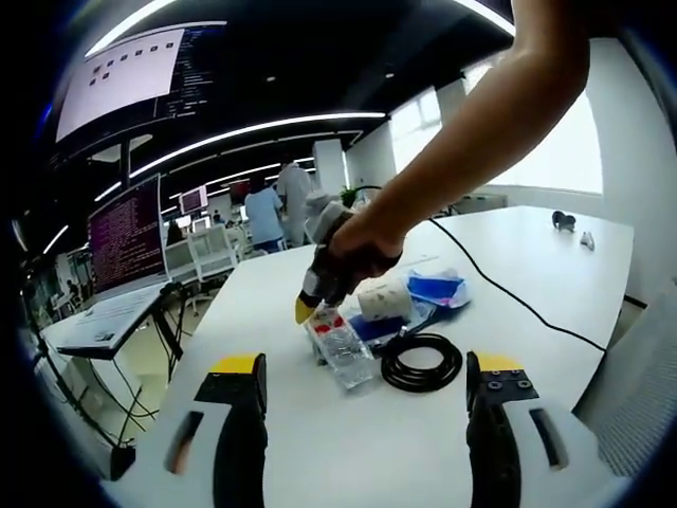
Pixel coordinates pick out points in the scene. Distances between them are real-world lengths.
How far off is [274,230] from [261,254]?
336mm

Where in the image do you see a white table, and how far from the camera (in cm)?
(317, 445), 18.0 cm

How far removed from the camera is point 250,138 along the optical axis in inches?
162.33

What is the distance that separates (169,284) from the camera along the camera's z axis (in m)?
0.343

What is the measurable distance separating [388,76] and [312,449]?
3.626 m

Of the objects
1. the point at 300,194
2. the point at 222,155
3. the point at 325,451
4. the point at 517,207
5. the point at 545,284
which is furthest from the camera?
the point at 222,155

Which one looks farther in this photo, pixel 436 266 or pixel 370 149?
pixel 370 149

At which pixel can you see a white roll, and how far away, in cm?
(384, 301), 36.7 cm

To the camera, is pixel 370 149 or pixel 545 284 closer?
pixel 545 284

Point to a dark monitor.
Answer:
(125,235)

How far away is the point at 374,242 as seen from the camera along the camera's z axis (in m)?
0.265

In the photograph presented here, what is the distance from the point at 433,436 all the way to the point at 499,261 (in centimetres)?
55.5

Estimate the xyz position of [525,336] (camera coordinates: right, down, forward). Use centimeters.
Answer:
(26.7, 12.1, 27.7)

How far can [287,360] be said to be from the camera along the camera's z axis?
331mm

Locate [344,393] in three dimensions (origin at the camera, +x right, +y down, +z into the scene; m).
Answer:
(-0.021, 0.171, 0.256)

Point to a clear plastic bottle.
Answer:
[341, 347]

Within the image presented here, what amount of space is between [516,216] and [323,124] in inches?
188.82

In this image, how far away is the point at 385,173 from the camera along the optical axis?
5.000m

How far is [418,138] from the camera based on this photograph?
3.589 m

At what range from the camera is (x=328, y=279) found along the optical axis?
29.2 centimetres

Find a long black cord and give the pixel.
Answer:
[509,293]

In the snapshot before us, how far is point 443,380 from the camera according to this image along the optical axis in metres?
0.242
